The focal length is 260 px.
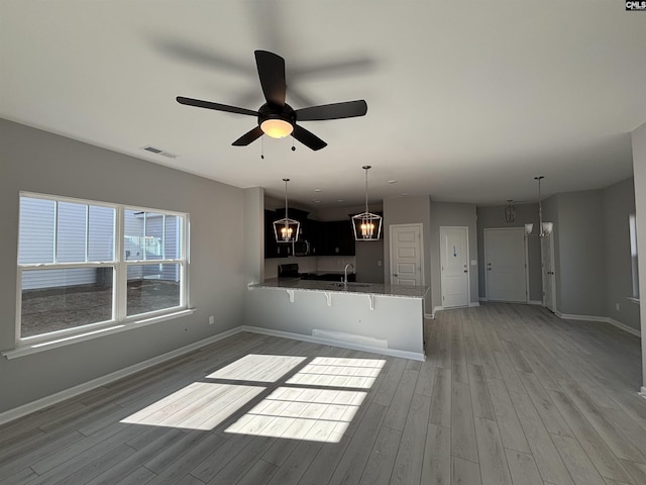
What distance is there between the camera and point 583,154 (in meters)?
3.35

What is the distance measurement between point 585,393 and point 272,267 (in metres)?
5.29

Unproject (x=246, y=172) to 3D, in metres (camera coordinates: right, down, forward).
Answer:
(-1.18, -1.08, 4.06)

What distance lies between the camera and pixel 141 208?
3.46 meters

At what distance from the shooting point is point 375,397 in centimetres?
269

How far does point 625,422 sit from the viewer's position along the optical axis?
223 centimetres

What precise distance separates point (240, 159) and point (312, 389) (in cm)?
293

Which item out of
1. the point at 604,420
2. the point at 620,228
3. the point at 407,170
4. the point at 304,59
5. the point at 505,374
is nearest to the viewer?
the point at 304,59

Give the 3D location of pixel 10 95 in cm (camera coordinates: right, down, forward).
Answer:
(-242, -114, 204)

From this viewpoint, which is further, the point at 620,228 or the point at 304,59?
the point at 620,228

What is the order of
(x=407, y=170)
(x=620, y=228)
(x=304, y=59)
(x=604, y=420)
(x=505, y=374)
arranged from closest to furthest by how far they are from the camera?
(x=304, y=59) < (x=604, y=420) < (x=505, y=374) < (x=407, y=170) < (x=620, y=228)

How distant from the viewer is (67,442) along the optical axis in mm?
2102

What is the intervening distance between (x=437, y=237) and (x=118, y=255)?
6150mm

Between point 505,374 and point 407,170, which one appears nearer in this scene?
point 505,374

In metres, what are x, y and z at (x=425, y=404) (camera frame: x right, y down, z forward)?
(0.99, 1.57, 2.55)

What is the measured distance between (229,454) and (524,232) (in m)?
7.90

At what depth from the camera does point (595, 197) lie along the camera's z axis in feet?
17.5

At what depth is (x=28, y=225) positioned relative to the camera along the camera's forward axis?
256 cm

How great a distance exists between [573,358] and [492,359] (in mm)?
1090

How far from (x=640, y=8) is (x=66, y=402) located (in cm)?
514

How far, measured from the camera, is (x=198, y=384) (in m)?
2.98

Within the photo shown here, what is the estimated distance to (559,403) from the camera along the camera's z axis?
2.53m

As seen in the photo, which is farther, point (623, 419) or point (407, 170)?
point (407, 170)
